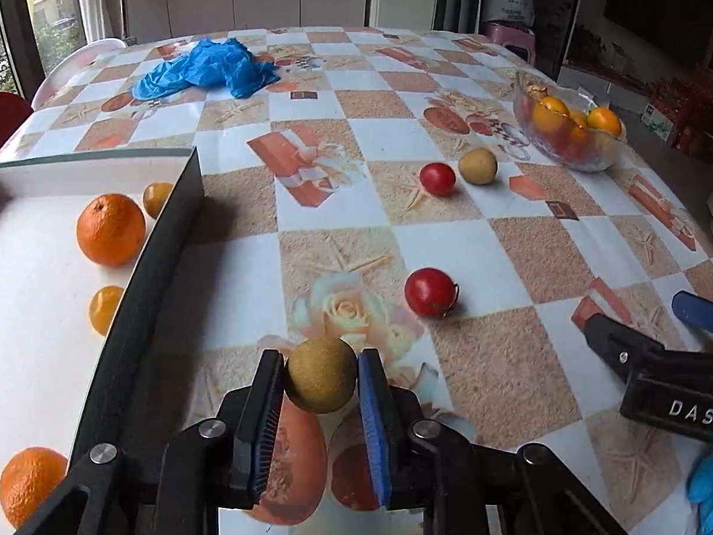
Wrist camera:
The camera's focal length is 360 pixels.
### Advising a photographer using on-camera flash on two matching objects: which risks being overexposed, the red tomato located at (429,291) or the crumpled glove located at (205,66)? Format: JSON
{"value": "the red tomato"}

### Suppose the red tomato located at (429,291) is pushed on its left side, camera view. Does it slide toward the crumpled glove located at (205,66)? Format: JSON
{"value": "no"}

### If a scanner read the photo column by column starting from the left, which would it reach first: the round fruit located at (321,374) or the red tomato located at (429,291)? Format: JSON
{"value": "the round fruit"}

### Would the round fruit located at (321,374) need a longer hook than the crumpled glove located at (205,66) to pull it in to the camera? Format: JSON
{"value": "no"}

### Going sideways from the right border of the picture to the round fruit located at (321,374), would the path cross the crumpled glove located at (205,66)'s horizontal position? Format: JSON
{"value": "no"}

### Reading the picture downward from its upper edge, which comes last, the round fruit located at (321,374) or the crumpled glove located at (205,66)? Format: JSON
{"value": "the round fruit"}

